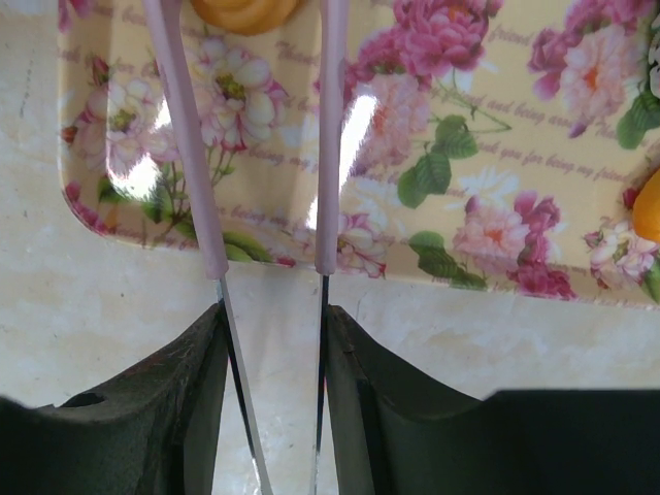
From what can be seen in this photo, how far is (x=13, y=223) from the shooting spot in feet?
0.488

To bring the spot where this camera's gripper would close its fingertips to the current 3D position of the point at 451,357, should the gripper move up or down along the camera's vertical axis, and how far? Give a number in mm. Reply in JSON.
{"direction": "down", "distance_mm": 29}

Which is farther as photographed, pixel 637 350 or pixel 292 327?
pixel 637 350

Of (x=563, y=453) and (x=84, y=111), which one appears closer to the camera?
(x=563, y=453)

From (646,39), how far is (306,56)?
0.408 ft

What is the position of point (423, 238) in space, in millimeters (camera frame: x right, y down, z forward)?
(37, -4, 183)

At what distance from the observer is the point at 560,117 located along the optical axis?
0.573ft

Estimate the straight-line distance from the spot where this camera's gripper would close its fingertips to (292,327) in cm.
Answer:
4.2

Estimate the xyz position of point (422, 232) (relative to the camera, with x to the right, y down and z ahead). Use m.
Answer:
(0.036, -0.006, 0.182)

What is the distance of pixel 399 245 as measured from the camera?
0.181 m

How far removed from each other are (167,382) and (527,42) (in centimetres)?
16.1

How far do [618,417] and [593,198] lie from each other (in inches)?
7.14

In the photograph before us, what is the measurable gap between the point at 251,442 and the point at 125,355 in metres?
0.073

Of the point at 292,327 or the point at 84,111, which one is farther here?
the point at 292,327

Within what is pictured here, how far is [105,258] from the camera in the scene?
16.0 centimetres

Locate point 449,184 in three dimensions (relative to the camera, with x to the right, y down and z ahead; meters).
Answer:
(0.045, -0.024, 0.176)

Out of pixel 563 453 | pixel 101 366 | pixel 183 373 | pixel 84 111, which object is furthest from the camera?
pixel 101 366

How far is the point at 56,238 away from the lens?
15.4cm

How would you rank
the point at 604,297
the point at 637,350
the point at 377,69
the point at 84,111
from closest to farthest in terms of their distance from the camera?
the point at 84,111, the point at 377,69, the point at 604,297, the point at 637,350

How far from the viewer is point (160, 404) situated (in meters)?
0.067

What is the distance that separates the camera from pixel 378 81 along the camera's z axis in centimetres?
15.6

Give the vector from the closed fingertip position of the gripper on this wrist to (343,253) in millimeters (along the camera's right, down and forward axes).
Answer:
(22, -19, 22)

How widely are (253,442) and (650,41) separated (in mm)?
227

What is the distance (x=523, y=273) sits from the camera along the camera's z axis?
192 mm

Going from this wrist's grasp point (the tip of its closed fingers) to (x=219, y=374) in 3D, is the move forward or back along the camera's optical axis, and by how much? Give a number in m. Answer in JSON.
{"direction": "back", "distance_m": 0.031}

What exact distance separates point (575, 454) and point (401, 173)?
144 millimetres

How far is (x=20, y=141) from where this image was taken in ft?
0.461
